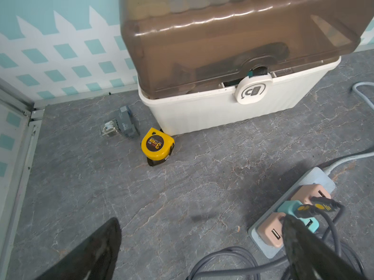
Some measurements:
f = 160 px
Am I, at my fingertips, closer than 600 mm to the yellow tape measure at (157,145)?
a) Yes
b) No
a)
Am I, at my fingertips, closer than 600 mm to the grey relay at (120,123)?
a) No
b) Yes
b)
